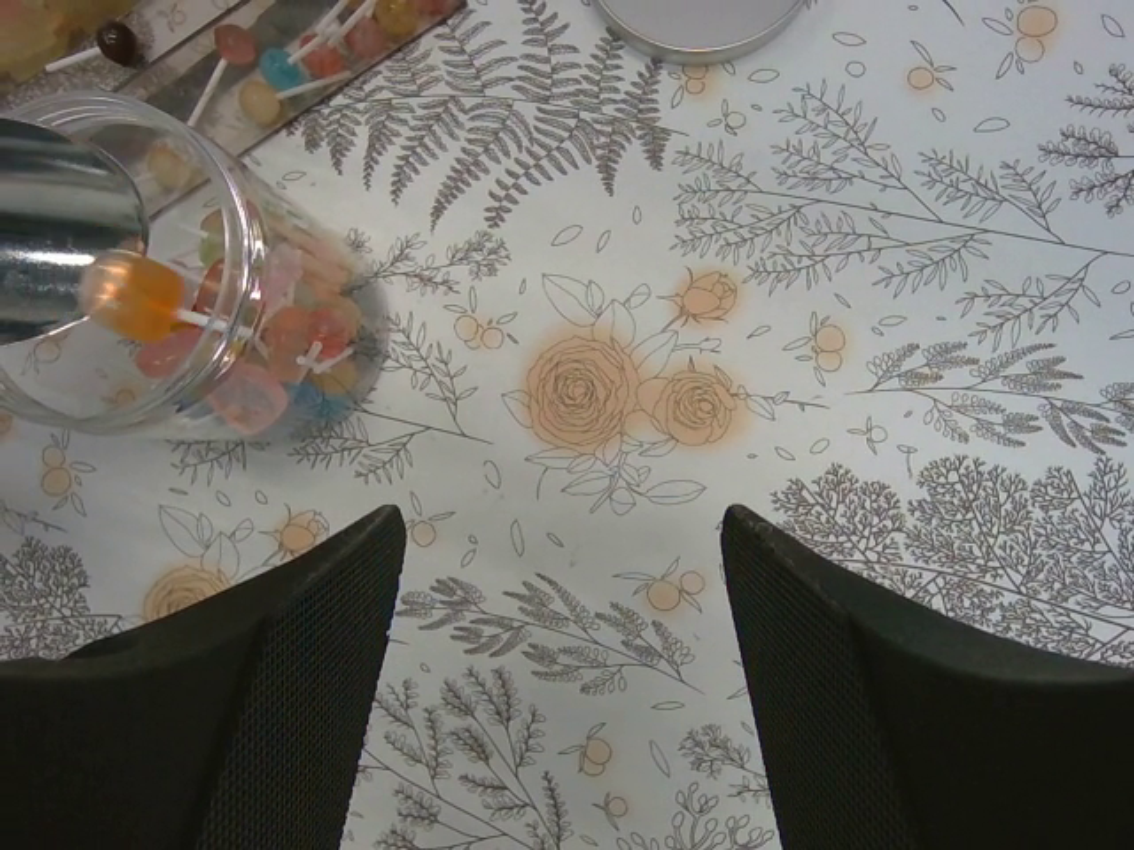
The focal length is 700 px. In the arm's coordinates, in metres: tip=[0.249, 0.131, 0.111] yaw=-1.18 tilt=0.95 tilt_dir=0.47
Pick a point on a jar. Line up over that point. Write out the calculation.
Jar: pixel (286, 358)
Spot straight below the gripper: (598, 506)
Offset right in the picture ≈ -0.084 m
Offset up in the picture ≈ 0.045 m
Picture right, in the arm's axes = (cos(yaw), sin(yaw)) = (cos(-1.18), sin(-1.18)) = (0.381, -0.925)
Picture up, in the arm's axes = (-sin(yaw), cos(yaw)) = (0.925, 0.381)
Move = offset right · picture right + offset up · picture up = -0.084 · (0.381, -0.925) + 0.045 · (0.925, 0.381) = (0.010, 0.095) m
Target = tip + move = (0.249, 0.131) + (0.010, 0.095) = (0.259, 0.226) m
Distance to move = √(0.010² + 0.095²) = 0.096 m
Lined up before the move (within 0.02 m)? 0.096 ≥ 0.02, so no
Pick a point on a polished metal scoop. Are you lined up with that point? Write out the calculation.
Polished metal scoop: pixel (73, 208)
Spot straight below the gripper: (598, 506)
Offset right in the picture ≈ -0.113 m
Offset up in the picture ≈ 0.072 m
Picture right, in the arm's axes = (cos(yaw), sin(yaw)) = (cos(-1.18), sin(-1.18)) = (0.381, -0.925)
Picture up, in the arm's axes = (-sin(yaw), cos(yaw)) = (0.925, 0.381)
Move = offset right · picture right + offset up · picture up = -0.113 · (0.381, -0.925) + 0.072 · (0.925, 0.381) = (0.024, 0.132) m
Target = tip + move = (0.249, 0.131) + (0.024, 0.132) = (0.273, 0.263) m
Distance to move = √(0.024² + 0.132²) = 0.134 m
Lined up (within 0.02 m)? 0.134 ≥ 0.02, so no
